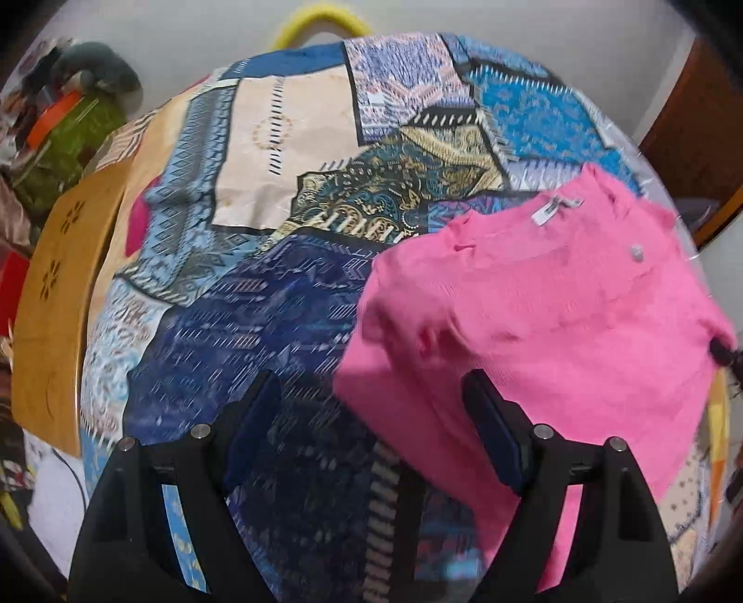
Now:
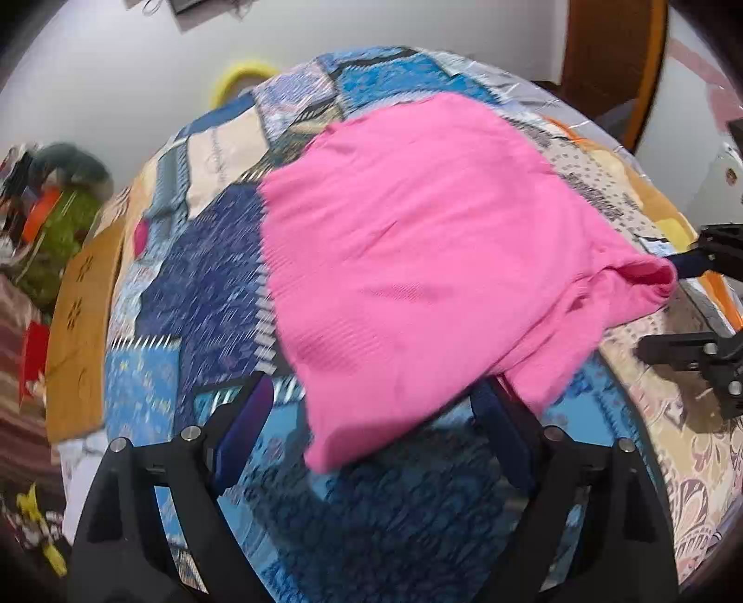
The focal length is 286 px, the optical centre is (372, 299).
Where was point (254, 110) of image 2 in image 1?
[344, 73]
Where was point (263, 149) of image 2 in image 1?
[351, 142]
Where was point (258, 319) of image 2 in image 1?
[369, 578]
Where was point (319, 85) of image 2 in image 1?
[442, 74]
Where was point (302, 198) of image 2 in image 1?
hidden
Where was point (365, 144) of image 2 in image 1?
[580, 316]
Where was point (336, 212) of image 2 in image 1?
hidden
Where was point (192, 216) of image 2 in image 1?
[218, 222]
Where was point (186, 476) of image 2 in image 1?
on the gripper
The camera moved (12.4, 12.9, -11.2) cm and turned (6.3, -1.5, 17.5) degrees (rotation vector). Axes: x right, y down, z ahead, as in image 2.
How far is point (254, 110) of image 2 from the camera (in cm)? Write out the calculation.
Same point in image 1: (344, 73)
Lens distortion: too large to triangulate
Depth by eye: about 46.8 cm
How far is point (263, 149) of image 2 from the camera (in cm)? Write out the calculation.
Same point in image 1: (351, 142)
Lens distortion: too large to triangulate
Depth by eye: about 42.5 cm
